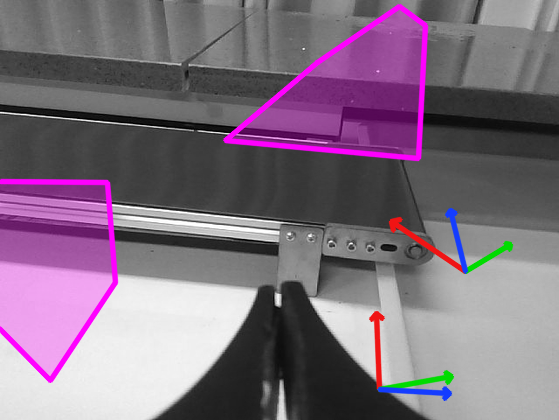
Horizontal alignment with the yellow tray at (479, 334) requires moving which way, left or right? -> right
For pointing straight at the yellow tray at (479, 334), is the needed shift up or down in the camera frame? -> down
